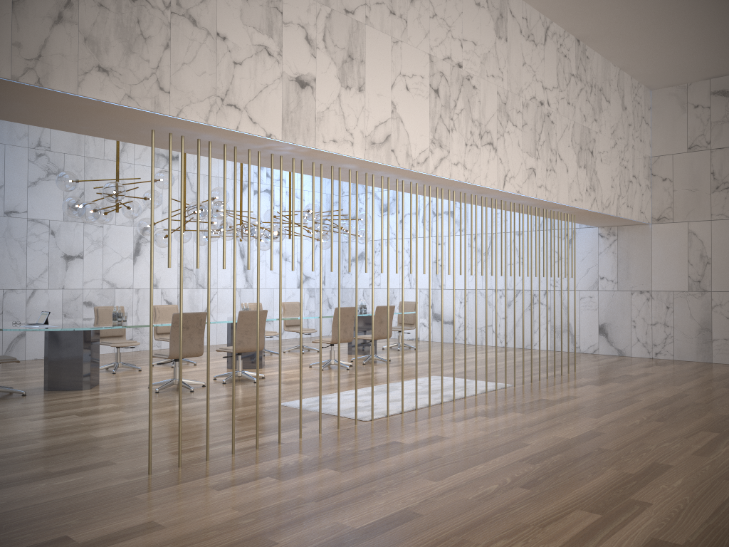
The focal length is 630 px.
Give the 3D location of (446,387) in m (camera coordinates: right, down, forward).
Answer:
(1.06, 1.49, 8.21)

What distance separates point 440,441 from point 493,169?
3.50 meters

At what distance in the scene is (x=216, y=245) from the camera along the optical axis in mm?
14080

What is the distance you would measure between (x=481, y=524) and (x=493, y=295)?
1068 cm

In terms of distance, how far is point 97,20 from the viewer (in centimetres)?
394

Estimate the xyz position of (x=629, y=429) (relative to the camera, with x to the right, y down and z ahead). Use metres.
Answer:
(2.48, 1.46, 5.91)

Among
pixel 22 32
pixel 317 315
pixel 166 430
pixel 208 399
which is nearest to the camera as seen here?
pixel 22 32

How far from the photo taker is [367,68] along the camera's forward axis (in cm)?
584

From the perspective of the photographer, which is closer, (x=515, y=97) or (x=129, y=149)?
(x=515, y=97)

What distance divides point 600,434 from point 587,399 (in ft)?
6.11

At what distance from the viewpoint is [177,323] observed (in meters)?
7.84

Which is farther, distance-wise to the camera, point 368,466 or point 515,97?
point 515,97

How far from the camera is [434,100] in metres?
6.63

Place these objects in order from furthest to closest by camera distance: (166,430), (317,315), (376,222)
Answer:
(376,222) > (317,315) > (166,430)

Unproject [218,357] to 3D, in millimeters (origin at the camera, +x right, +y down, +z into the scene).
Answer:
(-2697, 1550, 11695)

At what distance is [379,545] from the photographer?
10.7 feet

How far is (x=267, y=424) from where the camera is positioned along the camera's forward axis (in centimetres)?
610

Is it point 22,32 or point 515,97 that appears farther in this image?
point 515,97

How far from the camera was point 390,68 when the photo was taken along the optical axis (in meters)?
6.09

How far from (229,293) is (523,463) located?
10.5 meters

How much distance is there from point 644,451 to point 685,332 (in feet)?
23.4

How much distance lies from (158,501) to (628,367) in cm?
864

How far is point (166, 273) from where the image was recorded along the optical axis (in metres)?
13.2
